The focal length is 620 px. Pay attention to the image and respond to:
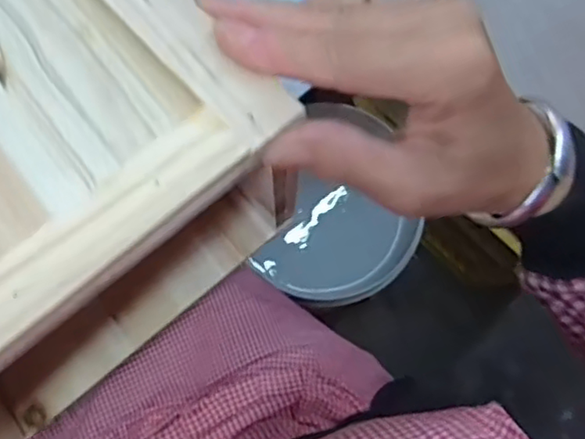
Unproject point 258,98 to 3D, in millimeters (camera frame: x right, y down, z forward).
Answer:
(-13, -44, 220)

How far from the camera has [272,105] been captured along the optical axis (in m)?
0.220

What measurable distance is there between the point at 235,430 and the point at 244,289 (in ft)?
0.476

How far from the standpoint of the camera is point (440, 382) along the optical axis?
1237mm

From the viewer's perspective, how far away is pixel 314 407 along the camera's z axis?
19.68 inches

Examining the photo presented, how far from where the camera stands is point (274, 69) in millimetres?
218

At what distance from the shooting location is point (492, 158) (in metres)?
0.243

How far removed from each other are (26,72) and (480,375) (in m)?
1.113

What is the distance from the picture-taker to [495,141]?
0.240 metres

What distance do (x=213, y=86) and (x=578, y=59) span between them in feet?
1.753

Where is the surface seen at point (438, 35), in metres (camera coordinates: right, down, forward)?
(0.051, -0.065, 0.218)

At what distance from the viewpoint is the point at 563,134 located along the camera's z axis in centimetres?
26.4

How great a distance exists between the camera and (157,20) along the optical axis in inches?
8.93

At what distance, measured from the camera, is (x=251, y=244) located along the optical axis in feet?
1.422

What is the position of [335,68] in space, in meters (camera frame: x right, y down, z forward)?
(0.015, -0.054, 0.217)
